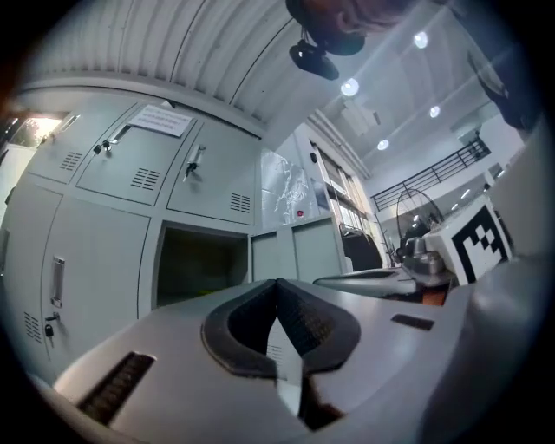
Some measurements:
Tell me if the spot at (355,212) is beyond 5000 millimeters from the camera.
no
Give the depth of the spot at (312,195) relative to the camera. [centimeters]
168.4 centimeters
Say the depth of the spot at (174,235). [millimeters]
351 millimeters
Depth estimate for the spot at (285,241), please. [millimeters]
329 millimeters
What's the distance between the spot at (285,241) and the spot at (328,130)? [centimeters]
460.2 centimeters
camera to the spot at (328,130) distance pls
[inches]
139.6 inches
